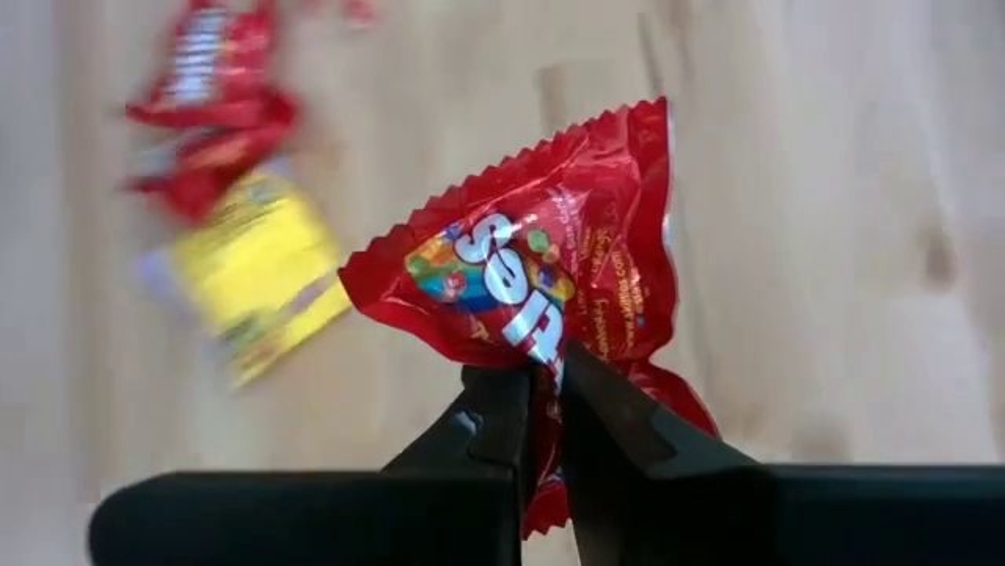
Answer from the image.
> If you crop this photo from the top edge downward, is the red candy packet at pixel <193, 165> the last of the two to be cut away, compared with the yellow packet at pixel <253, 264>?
no
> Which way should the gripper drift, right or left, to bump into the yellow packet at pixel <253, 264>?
left
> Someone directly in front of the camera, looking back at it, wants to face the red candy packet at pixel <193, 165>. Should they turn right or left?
right
